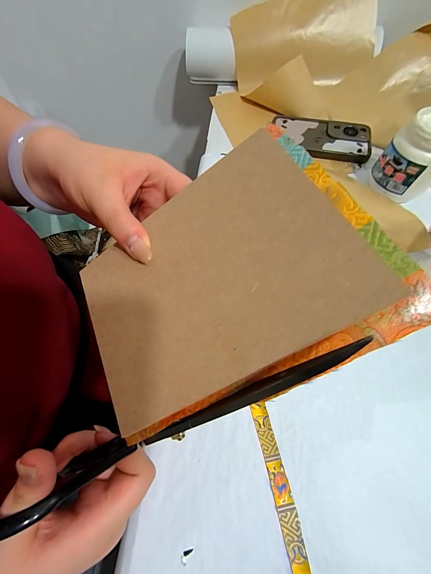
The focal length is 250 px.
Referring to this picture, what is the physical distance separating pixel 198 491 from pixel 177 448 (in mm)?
40

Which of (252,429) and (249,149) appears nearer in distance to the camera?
(249,149)

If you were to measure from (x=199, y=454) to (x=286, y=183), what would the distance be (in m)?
0.241

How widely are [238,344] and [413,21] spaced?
0.712m

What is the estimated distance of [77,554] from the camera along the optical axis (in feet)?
0.425

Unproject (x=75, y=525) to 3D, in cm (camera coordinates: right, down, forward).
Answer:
(-8.6, 14.7, 13.4)

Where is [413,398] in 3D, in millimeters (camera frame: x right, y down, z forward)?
(204, 119, 266)

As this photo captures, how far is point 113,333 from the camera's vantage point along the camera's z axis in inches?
6.30

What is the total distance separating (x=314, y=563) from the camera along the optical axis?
0.193 meters

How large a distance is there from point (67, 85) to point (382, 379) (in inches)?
36.97

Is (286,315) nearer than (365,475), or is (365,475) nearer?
(286,315)

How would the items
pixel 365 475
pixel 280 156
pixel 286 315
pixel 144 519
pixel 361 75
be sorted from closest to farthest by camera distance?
1. pixel 286 315
2. pixel 280 156
3. pixel 144 519
4. pixel 365 475
5. pixel 361 75

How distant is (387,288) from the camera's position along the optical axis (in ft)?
0.370

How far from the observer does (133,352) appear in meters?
0.151

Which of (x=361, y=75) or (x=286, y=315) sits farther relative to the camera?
(x=361, y=75)

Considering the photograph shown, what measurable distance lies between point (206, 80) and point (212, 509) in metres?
0.695

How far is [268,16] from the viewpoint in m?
0.474

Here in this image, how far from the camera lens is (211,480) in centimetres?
21.7

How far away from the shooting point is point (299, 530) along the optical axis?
7.97 inches

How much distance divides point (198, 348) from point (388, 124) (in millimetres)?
570

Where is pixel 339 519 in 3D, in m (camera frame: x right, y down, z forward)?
(0.106, 0.202, 0.208)

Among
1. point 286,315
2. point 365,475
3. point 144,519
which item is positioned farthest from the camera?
point 365,475

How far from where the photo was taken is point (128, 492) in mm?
150
